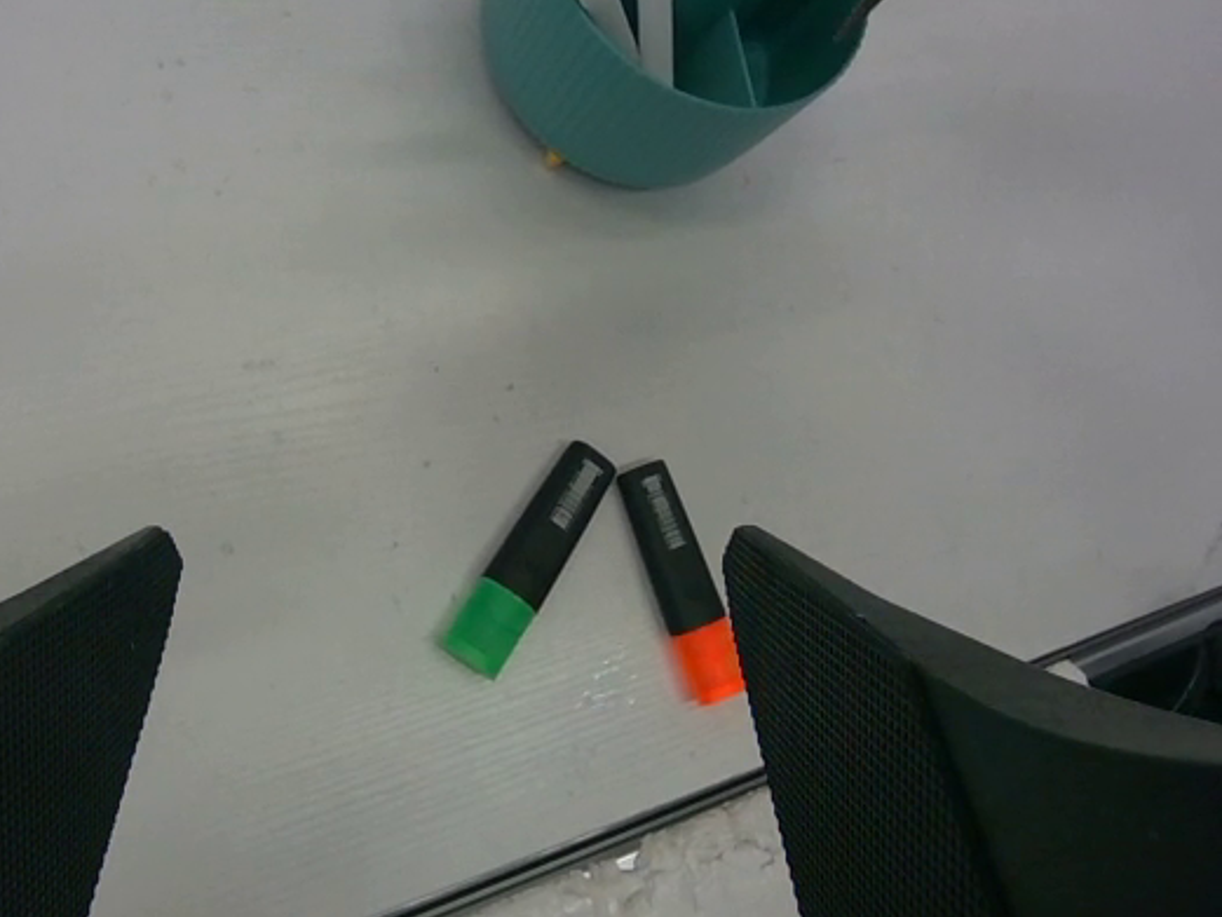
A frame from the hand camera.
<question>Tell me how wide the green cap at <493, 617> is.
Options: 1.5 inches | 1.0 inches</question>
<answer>1.0 inches</answer>
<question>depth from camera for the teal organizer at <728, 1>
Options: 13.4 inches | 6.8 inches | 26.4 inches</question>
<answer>13.4 inches</answer>
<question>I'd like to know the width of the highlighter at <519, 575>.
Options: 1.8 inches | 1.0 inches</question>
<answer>1.0 inches</answer>
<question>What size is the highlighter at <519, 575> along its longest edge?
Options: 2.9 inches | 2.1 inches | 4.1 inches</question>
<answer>4.1 inches</answer>
